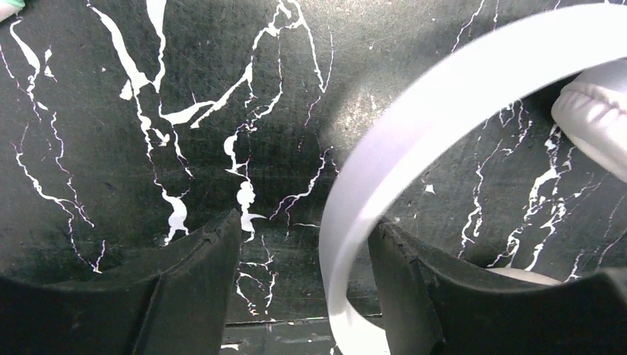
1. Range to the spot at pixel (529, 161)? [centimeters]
17.6
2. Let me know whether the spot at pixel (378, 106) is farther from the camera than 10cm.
yes
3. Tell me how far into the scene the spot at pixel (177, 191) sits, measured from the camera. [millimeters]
148
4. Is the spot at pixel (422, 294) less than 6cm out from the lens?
no
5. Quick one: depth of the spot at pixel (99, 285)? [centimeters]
6.1
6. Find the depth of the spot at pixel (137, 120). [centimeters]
13.1
